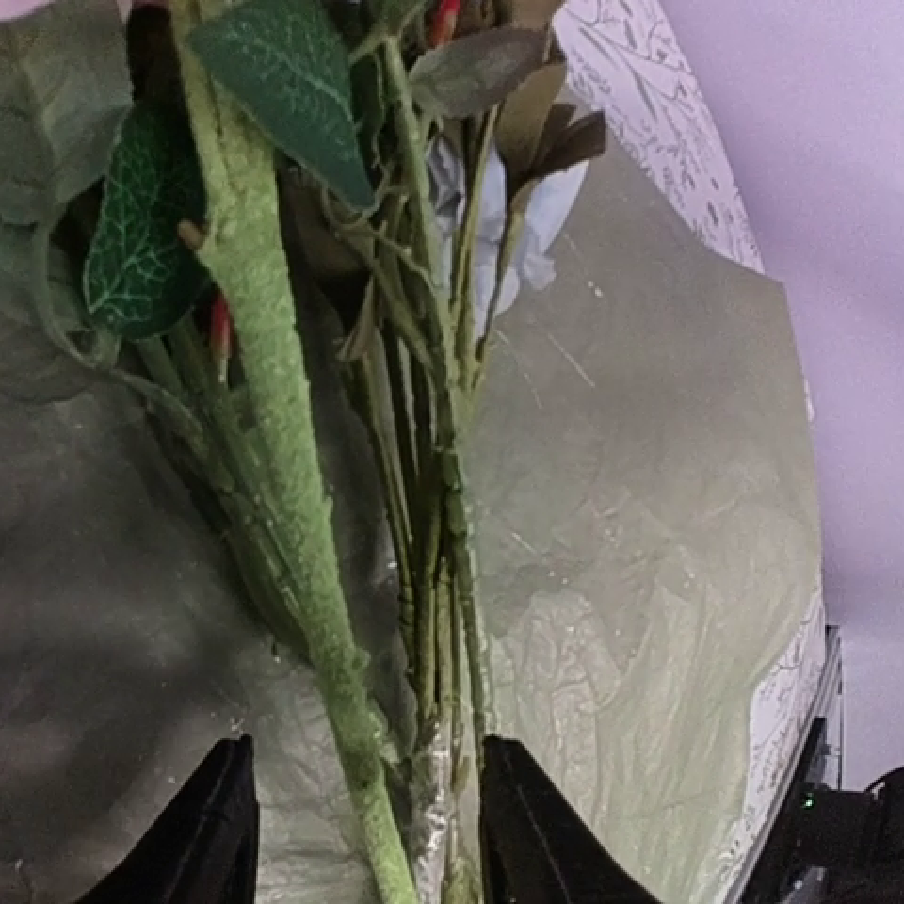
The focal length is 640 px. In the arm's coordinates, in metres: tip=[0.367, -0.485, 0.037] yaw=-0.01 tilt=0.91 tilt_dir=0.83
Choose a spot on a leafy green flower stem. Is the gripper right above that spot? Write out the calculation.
Leafy green flower stem: pixel (242, 249)
Where the gripper would land: (342, 759)
Gap right in the picture ≈ -0.031 m
Gap up in the picture ≈ 0.073 m
Picture right, in the arm's axes = (cos(yaw), sin(yaw)) = (cos(-0.01), sin(-0.01)) = (1.000, -0.010)
Picture up, in the arm's axes = (-sin(yaw), cos(yaw)) = (0.010, 1.000)
Move = gap right * picture right + gap up * picture up = -0.031 * (1.000, -0.010) + 0.073 * (0.010, 1.000) = (-0.030, 0.073) m
Target = tip + move = (0.367, -0.485) + (-0.030, 0.073) = (0.337, -0.412) m
Distance to move = sqrt((-0.030)^2 + 0.073^2) = 0.079 m
Lined up (within 0.02 m)? 0.079 >= 0.02, so no
